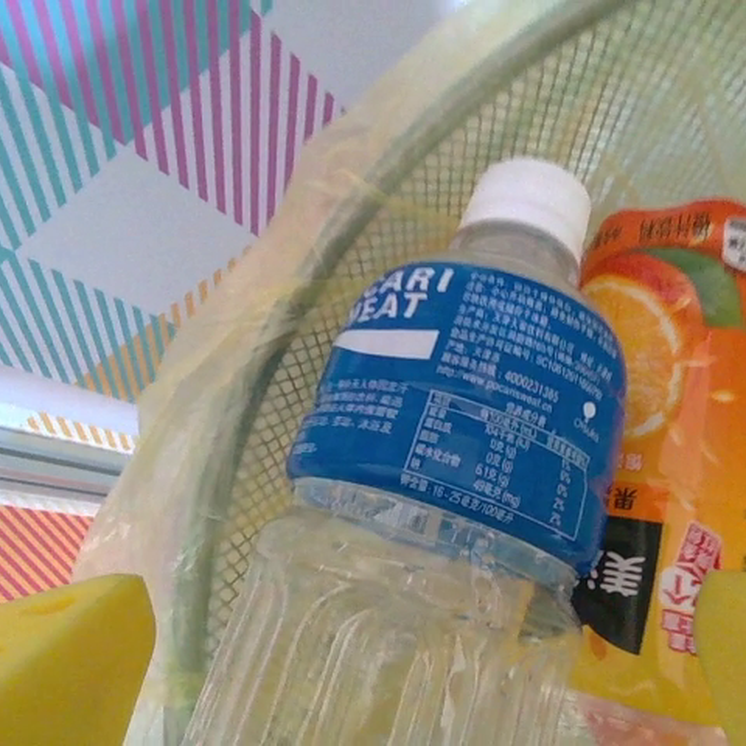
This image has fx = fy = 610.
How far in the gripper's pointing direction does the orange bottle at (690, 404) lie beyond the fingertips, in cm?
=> Approx. 5.3 cm
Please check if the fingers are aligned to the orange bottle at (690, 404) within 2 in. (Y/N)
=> N
